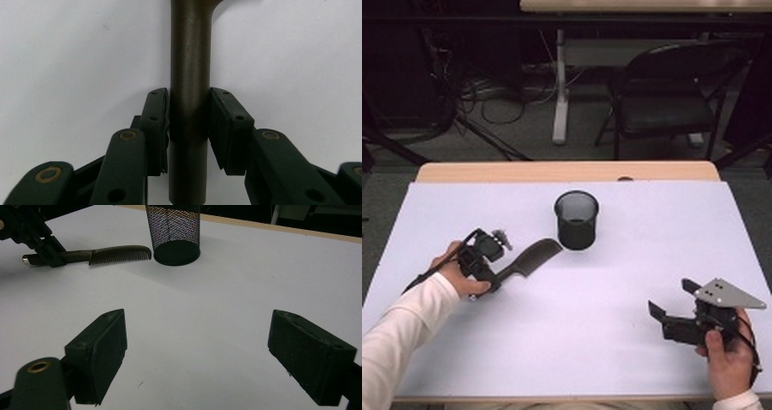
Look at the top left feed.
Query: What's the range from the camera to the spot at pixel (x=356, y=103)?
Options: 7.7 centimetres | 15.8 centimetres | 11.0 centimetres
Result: 11.0 centimetres
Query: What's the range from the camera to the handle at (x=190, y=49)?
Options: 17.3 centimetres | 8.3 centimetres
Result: 8.3 centimetres
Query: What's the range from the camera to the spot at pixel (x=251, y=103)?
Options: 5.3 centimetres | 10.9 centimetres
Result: 10.9 centimetres
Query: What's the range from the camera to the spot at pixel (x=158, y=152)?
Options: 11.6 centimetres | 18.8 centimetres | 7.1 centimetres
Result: 7.1 centimetres
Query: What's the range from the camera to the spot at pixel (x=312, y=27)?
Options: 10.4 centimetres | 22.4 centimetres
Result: 10.4 centimetres
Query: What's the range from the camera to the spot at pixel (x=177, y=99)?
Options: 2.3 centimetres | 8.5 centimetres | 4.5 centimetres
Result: 8.5 centimetres
